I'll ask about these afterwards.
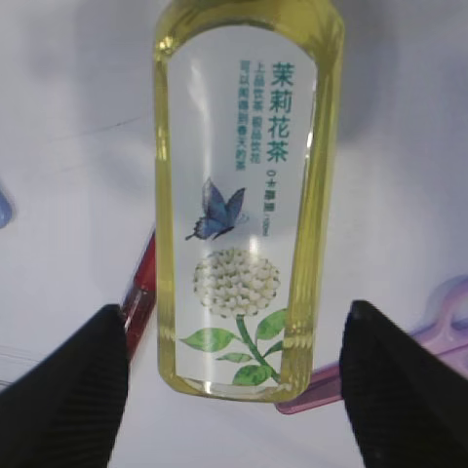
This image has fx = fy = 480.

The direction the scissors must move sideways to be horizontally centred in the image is left.
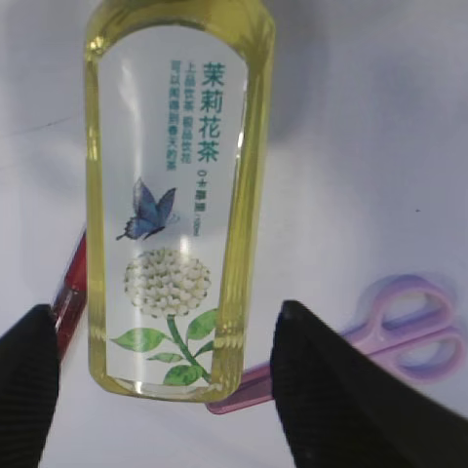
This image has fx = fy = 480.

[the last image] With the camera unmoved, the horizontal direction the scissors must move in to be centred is left.
